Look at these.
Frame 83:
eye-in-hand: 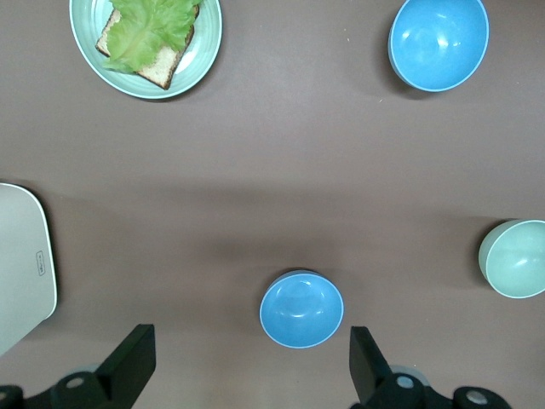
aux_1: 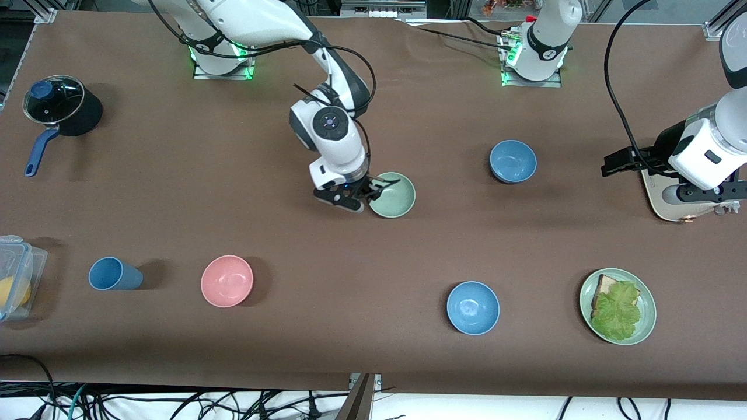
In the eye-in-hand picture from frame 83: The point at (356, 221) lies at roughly 54.8 centimeters from the camera.
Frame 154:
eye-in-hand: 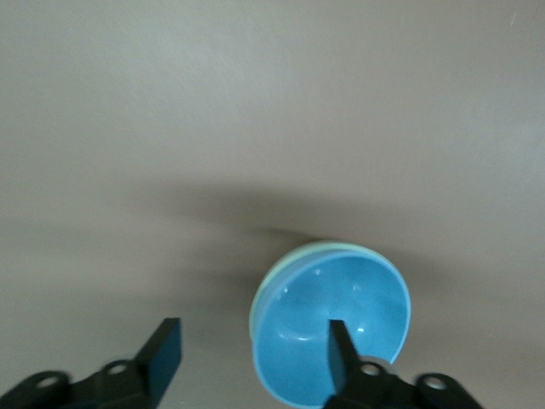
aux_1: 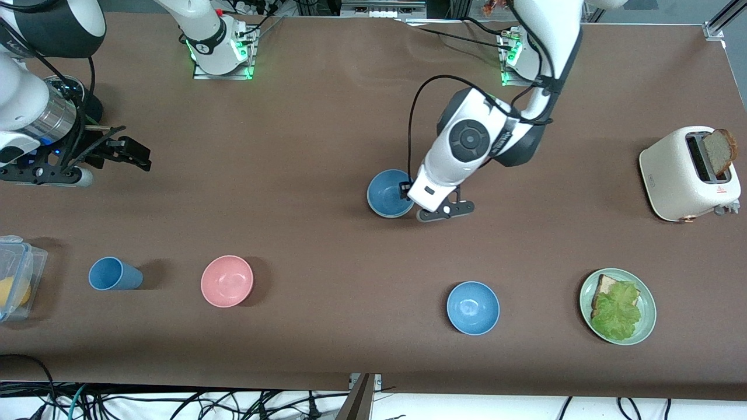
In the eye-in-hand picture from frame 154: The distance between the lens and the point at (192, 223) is 29.4 centimeters.
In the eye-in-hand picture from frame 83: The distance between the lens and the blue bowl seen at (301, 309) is 56.6 centimeters.
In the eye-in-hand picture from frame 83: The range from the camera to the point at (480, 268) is 55.3 centimeters.
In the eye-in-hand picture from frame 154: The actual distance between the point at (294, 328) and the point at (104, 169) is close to 21.9 centimeters.
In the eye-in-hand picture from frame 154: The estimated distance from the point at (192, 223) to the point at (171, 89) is 11.4 centimeters.
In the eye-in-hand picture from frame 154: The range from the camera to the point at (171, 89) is 26.8 centimeters.
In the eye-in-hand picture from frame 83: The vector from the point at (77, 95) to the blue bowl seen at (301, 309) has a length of 48.7 centimeters.
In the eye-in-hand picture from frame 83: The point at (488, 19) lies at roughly 48.6 centimeters from the camera.
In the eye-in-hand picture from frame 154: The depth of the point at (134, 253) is 29.5 centimeters.
